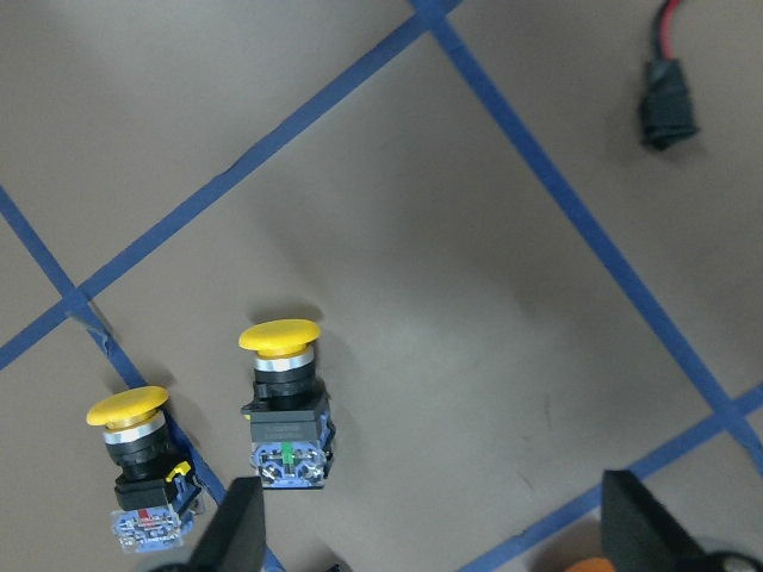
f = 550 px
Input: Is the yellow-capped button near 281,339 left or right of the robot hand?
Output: left
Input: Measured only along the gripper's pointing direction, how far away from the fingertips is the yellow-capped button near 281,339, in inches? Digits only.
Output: 3.8
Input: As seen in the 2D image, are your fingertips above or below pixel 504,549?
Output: above
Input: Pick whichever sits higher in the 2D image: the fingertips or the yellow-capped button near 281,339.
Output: the yellow-capped button near 281,339
